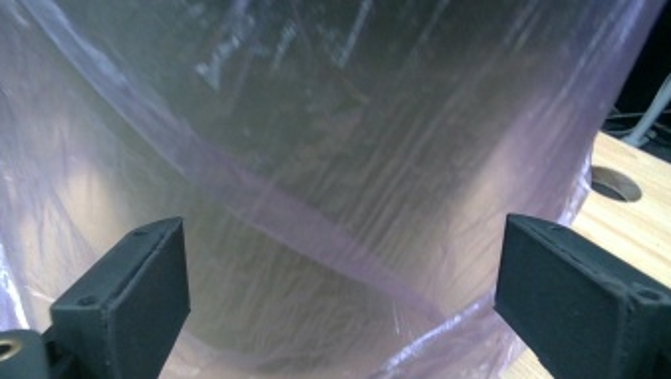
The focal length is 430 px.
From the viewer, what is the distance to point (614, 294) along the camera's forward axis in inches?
2.71

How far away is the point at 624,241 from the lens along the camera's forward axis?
331mm

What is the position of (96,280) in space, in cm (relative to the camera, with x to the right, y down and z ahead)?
(-3.9, 1.5, 6.7)

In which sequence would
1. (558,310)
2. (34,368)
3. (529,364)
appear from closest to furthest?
(34,368), (558,310), (529,364)

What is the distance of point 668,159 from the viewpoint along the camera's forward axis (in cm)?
169.7

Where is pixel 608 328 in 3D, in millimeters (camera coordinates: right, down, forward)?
(43, 22, 70)

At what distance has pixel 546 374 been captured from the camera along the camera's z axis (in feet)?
0.775

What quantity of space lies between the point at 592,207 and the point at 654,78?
1.714 m

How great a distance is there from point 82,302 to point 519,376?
23.4 centimetres

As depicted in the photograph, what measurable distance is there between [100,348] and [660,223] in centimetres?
41.2

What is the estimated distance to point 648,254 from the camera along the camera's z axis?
0.323 m

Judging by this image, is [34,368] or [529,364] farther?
[529,364]

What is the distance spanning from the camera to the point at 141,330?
7.0 cm

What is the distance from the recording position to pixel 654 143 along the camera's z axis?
1.773m

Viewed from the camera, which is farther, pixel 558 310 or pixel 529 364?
pixel 529 364

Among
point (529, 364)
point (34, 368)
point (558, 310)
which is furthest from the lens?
point (529, 364)

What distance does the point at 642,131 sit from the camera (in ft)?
5.577

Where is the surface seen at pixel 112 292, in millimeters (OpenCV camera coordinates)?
(-35, 16, 63)

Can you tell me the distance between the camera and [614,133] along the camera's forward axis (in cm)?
178.1

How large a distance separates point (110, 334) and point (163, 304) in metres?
0.021

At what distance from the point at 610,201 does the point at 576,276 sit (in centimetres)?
34.5
